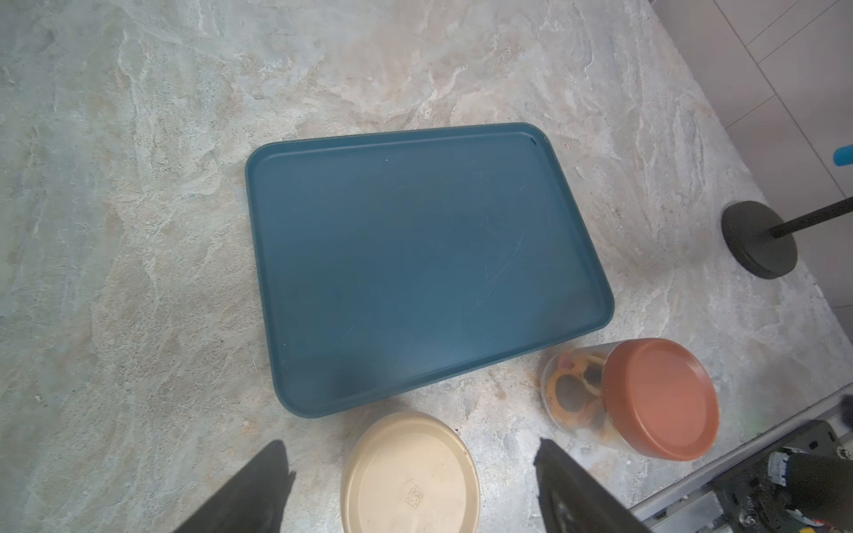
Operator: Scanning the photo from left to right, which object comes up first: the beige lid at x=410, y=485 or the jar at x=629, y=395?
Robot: The beige lid
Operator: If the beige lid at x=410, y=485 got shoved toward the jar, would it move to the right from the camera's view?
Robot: Yes
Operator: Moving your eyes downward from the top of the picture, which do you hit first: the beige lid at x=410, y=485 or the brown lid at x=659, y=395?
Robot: The brown lid
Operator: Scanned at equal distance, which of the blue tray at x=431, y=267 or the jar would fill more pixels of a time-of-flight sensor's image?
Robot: The blue tray
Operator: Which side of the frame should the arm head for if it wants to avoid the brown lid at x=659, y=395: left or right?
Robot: Left
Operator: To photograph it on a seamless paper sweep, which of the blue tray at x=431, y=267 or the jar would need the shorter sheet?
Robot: The jar
